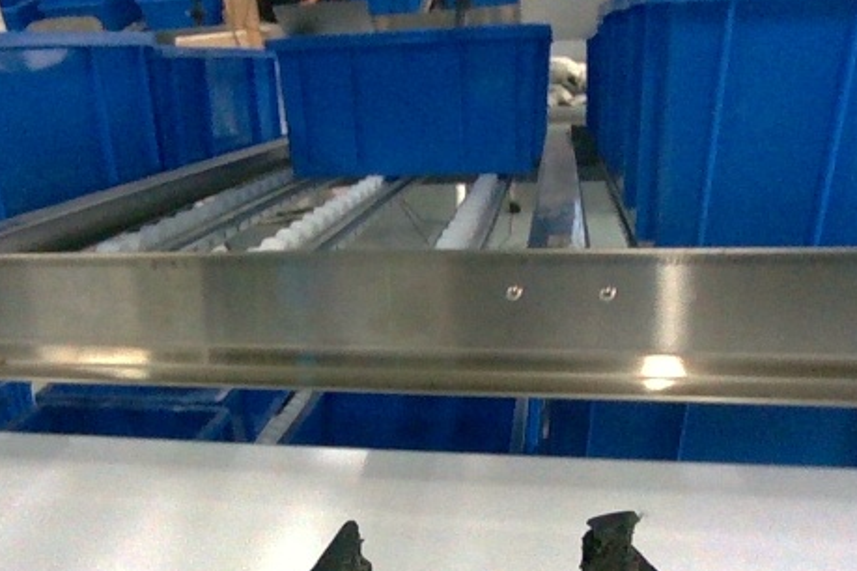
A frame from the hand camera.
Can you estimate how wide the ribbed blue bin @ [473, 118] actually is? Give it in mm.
Best guess: 162mm.

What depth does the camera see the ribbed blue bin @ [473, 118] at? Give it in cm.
I'd estimate 89.6cm.

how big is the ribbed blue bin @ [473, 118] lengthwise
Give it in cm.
I'd guess 31.7cm.

